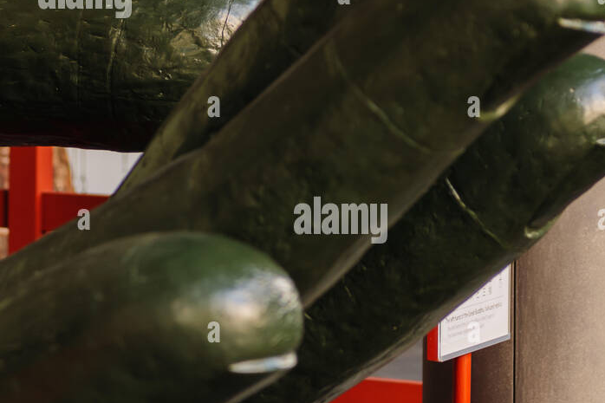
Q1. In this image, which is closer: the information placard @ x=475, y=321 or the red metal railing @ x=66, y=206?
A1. the information placard

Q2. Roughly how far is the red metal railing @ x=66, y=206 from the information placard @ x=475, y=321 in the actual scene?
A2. approx. 102.6cm

